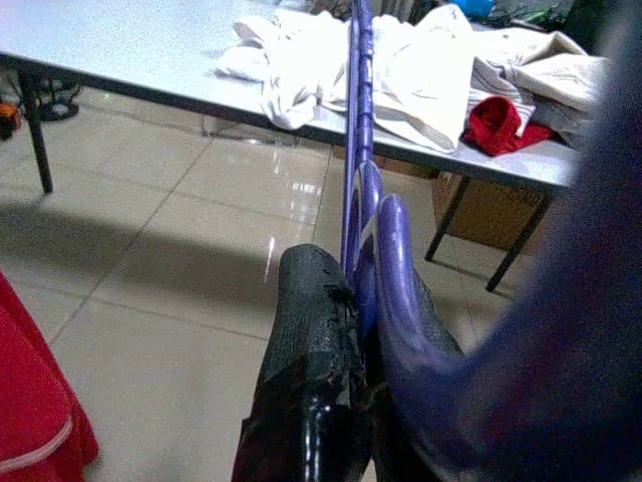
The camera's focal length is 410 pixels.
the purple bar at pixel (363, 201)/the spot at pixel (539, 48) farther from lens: The spot at pixel (539, 48).
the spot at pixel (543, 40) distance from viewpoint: 25.4 inches.
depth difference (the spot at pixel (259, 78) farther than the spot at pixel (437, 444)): 18.7 inches.
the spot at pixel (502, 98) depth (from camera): 18.9 inches.
